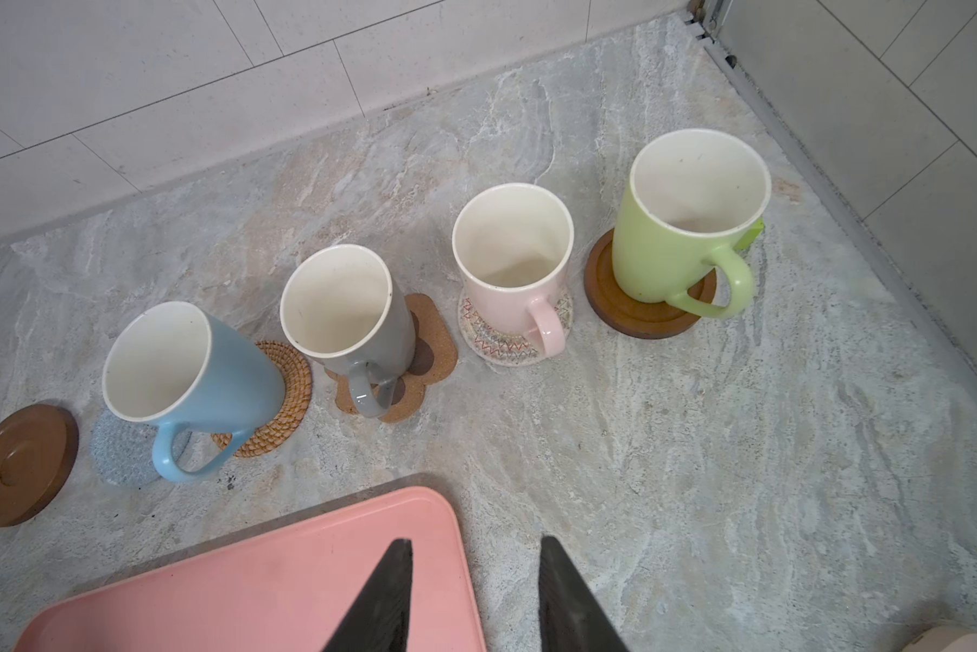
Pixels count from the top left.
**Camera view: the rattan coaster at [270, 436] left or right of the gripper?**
I'm going with left.

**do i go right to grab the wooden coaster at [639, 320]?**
yes

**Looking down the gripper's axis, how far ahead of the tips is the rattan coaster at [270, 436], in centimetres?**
Approximately 20.5 centimetres.

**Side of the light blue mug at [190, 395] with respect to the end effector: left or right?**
The answer is left.

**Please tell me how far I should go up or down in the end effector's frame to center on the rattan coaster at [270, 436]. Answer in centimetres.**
In the gripper's own frame, the vertical correction needed to align with the rattan coaster at [270, 436] is 13.3 centimetres down.

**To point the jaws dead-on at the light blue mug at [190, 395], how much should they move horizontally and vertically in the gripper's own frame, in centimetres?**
Shift 18.8 centimetres to the left and 4.8 centimetres down.

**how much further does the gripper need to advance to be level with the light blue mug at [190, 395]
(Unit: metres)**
It's 0.141 metres.

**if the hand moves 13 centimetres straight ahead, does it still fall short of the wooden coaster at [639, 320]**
yes

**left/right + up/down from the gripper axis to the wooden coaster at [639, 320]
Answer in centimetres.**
To center the wooden coaster at [639, 320] on the tool axis, the gripper moves 14.5 centimetres to the right and 3.5 centimetres down.

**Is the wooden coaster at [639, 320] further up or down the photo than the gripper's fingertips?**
The wooden coaster at [639, 320] is further up in the photo.

